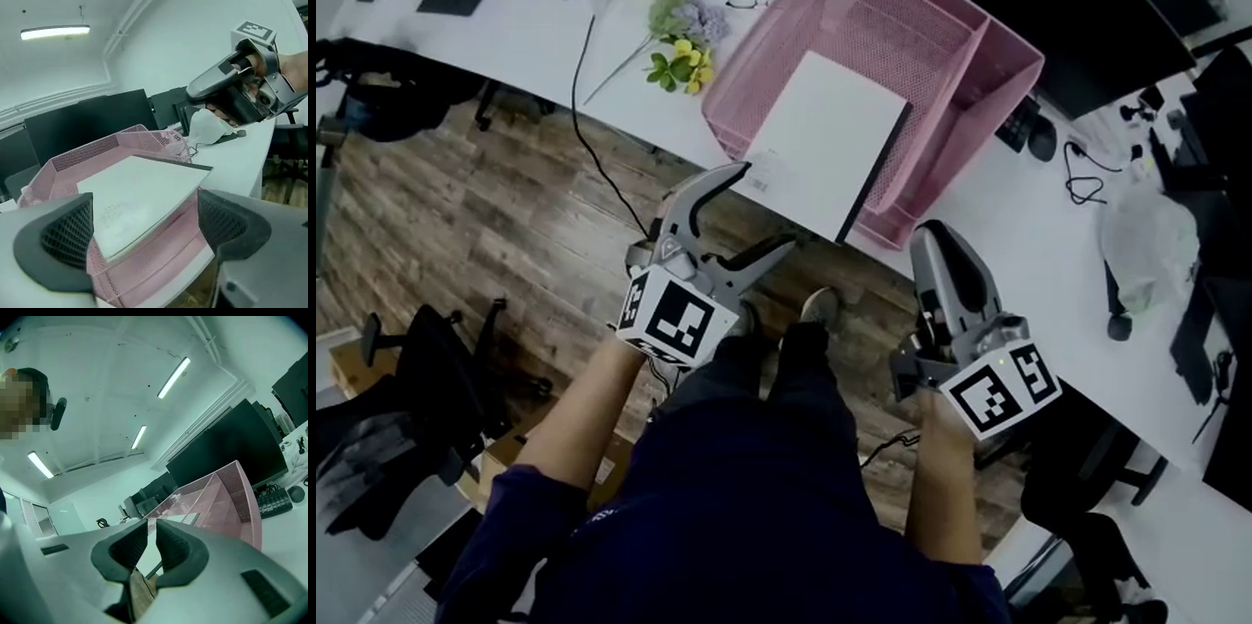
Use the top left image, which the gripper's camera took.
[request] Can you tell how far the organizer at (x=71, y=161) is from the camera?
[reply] 0.379 meters
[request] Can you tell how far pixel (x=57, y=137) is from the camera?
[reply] 0.400 meters
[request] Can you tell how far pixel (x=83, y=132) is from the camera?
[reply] 0.453 meters
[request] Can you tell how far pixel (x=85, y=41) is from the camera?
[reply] 2.176 meters
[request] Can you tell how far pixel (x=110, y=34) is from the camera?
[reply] 2.254 meters
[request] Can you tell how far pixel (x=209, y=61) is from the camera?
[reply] 1.549 meters
